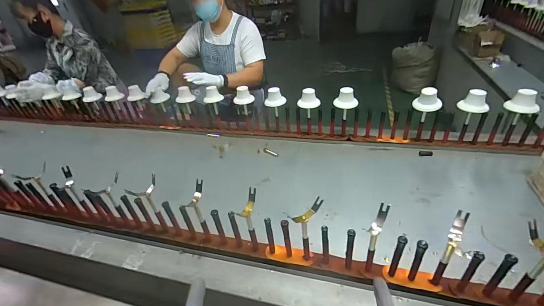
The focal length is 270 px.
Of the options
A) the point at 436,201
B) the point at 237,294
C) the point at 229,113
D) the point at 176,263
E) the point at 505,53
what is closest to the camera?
the point at 237,294

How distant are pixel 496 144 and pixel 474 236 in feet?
1.587

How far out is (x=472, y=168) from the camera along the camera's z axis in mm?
1004

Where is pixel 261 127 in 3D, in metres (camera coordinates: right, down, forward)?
(-0.053, -0.133, 1.360)

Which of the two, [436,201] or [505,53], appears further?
[505,53]

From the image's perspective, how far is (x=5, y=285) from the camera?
1015 millimetres

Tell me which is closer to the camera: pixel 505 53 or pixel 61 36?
pixel 61 36

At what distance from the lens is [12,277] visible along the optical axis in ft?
3.455

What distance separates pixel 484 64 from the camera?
7.231 ft

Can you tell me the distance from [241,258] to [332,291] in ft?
0.889

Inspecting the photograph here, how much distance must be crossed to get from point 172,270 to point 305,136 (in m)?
0.777

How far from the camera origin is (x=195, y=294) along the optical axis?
0.347 meters

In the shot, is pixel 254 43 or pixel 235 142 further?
pixel 254 43

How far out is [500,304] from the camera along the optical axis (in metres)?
0.591

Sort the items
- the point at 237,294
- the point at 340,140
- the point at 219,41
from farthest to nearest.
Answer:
the point at 219,41 → the point at 340,140 → the point at 237,294

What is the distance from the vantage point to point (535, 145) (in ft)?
3.227

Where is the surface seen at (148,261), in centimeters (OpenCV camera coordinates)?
(-37.1, 32.6, 79.7)

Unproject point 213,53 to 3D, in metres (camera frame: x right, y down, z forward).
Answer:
(-0.337, -0.570, 1.519)

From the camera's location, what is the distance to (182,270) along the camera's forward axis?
2.491ft

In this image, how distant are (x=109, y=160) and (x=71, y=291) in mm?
710

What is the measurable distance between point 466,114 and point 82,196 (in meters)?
1.405

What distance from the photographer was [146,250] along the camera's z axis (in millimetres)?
843

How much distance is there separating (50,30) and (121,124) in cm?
89.9
